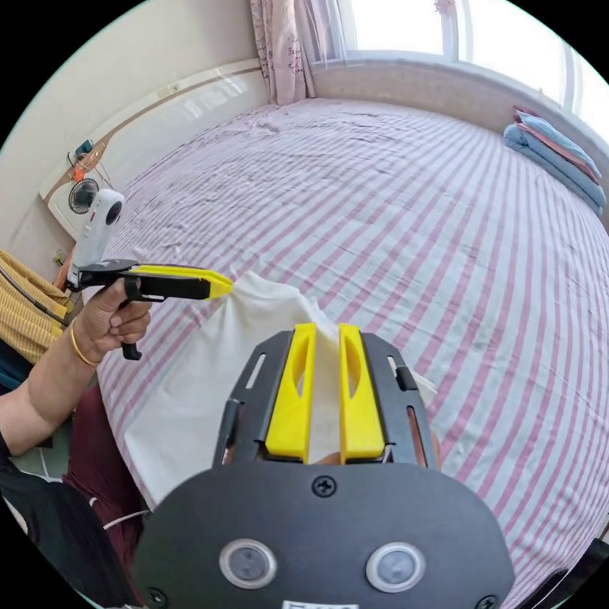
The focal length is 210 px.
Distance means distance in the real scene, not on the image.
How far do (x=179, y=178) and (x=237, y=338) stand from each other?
103.1 cm

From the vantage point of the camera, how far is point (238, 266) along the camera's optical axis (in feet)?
1.24

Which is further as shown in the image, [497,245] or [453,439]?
[497,245]

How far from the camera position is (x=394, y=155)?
523 mm

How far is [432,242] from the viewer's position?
0.32 m

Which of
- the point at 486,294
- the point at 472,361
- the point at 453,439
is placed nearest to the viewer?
the point at 453,439

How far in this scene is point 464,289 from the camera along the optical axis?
0.26 metres

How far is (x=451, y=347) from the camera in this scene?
222 mm

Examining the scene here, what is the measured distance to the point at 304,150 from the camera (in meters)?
0.66

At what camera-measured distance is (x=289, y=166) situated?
0.60 meters

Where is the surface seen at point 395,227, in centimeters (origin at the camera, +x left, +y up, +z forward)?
(-16.9, 15.0, 35.6)

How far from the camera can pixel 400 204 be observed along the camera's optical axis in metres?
0.39

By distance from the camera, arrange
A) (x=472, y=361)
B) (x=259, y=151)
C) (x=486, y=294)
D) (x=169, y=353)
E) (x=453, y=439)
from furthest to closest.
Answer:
1. (x=259, y=151)
2. (x=169, y=353)
3. (x=486, y=294)
4. (x=472, y=361)
5. (x=453, y=439)

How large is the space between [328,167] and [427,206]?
12.45 inches

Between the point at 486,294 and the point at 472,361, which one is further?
the point at 486,294

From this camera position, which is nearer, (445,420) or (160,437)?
(445,420)

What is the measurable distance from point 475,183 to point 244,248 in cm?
63.1

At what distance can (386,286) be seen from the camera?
29.3 cm

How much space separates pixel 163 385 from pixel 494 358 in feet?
1.61

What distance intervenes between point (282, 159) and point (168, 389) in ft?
2.51

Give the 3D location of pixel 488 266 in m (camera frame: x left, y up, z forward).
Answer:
(-0.317, 0.075, 0.269)

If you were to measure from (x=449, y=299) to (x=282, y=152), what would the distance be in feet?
2.61

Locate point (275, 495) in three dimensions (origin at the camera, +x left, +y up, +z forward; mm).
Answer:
(9, -48, 39)
